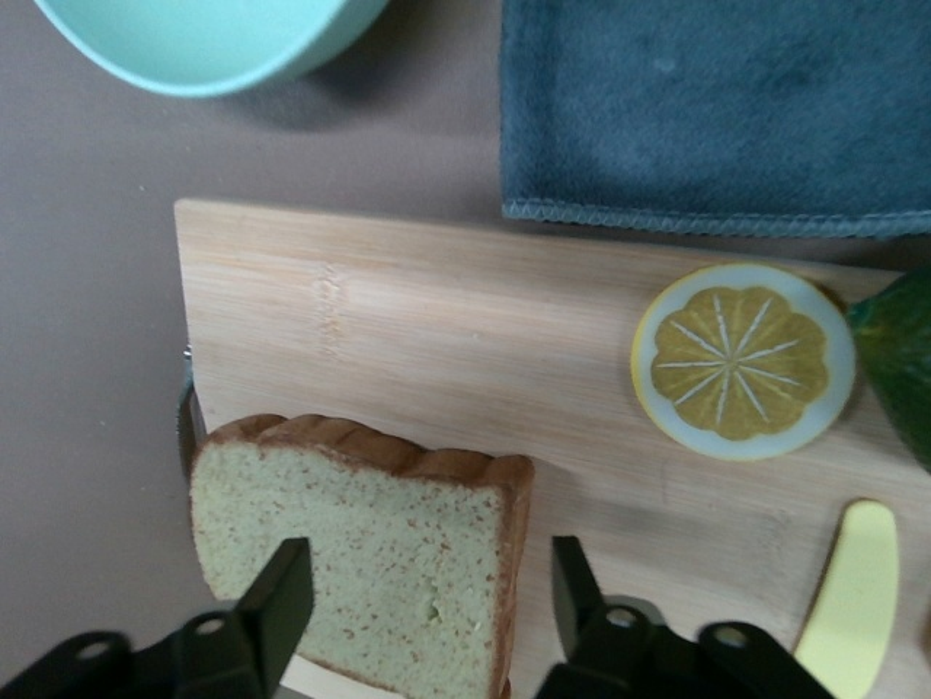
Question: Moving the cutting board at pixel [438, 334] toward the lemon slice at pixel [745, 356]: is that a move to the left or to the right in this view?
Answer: right

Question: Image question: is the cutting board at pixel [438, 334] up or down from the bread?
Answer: up

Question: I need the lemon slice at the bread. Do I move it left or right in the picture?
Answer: left

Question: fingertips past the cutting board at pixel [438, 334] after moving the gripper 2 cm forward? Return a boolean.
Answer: false

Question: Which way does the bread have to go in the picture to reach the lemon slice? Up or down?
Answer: up

